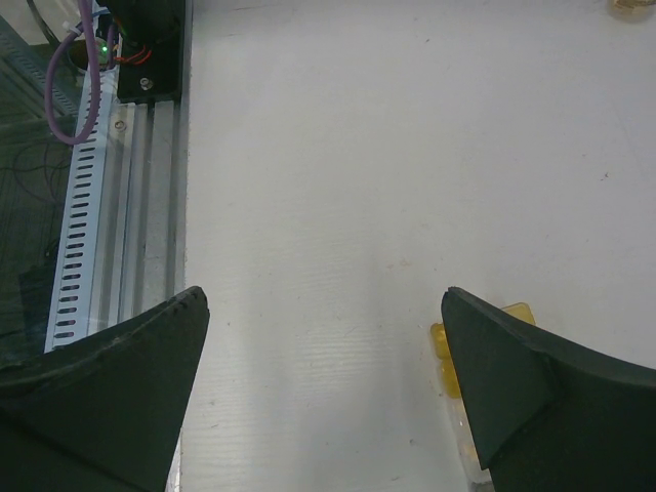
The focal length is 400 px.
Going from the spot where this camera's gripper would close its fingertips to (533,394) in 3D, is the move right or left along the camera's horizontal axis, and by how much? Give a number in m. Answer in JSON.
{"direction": "right", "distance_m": 0.045}

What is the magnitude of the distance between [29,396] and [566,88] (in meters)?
0.50

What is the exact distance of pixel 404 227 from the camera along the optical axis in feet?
1.23

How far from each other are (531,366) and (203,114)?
425 millimetres

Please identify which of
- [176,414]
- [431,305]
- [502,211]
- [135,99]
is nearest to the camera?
[176,414]

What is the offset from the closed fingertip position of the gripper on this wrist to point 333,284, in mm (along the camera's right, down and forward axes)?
(5, 14, 208)

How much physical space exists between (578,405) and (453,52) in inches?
17.99

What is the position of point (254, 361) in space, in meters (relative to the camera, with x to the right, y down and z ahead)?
(-0.064, 0.095, 0.338)

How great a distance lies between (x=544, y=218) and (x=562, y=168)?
2.34 inches

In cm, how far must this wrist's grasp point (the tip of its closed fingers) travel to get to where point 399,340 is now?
20.6

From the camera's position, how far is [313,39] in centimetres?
45.9

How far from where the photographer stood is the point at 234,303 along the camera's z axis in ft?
1.17

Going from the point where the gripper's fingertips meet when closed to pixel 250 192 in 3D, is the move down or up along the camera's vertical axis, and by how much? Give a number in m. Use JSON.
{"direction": "up", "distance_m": 0.074}

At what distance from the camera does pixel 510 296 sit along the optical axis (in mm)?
345

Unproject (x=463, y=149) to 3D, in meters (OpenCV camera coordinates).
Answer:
(0.135, -0.100, 0.399)

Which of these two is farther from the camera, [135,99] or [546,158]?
[135,99]

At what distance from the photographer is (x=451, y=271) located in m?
0.36

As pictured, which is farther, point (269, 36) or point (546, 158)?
point (269, 36)

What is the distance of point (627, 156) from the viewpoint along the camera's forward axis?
0.39m

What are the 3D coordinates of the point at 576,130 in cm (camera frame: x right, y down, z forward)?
(25.0, -12.0, 40.0)

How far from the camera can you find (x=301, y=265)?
0.36 metres

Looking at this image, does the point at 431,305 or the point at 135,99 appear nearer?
the point at 431,305

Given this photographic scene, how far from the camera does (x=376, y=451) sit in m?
0.31

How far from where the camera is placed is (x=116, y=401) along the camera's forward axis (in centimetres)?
8.5

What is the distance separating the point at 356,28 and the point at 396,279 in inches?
12.00

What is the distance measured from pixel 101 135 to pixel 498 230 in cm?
42.3

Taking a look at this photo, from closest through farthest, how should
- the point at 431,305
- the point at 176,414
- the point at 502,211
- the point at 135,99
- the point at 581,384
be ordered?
the point at 581,384 < the point at 176,414 < the point at 431,305 < the point at 502,211 < the point at 135,99
